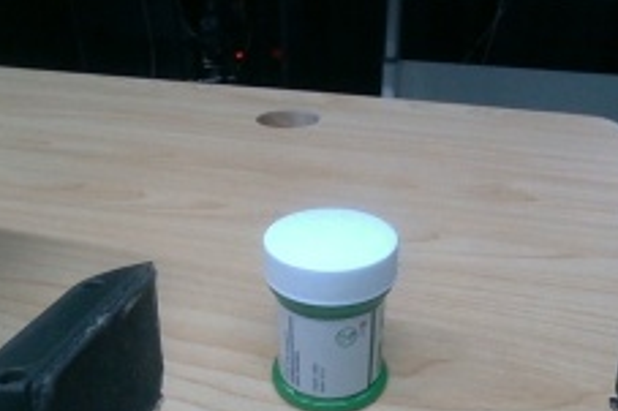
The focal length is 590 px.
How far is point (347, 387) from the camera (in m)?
0.18
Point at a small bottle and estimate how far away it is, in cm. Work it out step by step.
Position in the image: (330, 246)
Edge pixels: (279, 311), (382, 311)
Size in the image = 382 - 279 = 103 px
Real size ≈ 3.1 cm
Distance = focal length × real size / size in the image = 590 × 3.1 / 103 = 17.8 cm
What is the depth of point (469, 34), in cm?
180.2
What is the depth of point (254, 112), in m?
0.47
